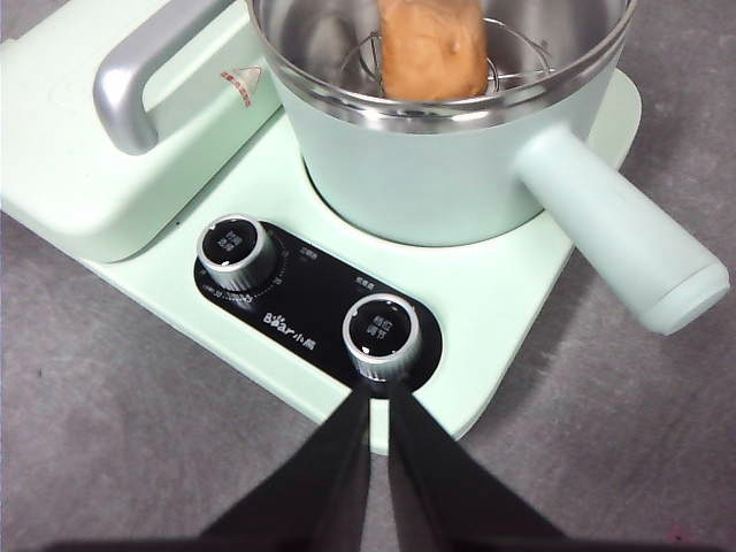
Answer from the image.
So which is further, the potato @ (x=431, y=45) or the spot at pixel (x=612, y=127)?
The spot at pixel (x=612, y=127).
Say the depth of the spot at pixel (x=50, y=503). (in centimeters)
27.3 centimeters.
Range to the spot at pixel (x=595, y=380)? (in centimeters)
27.4 centimeters.
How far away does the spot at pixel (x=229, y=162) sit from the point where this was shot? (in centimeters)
30.0 centimeters.
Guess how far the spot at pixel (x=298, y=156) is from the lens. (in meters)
0.299 meters.
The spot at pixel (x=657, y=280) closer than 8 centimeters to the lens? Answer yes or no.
No.
